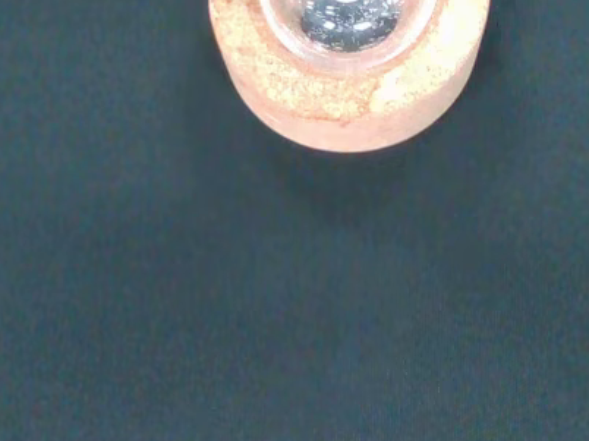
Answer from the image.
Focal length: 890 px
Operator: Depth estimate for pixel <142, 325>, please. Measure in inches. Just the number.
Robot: 10.3
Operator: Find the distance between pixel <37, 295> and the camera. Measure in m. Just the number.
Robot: 0.265
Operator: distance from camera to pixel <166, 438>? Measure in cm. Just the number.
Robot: 25.3
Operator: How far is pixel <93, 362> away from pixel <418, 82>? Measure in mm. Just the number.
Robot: 122
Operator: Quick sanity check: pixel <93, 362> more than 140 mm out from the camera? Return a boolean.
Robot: True
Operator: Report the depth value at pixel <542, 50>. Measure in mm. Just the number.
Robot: 273
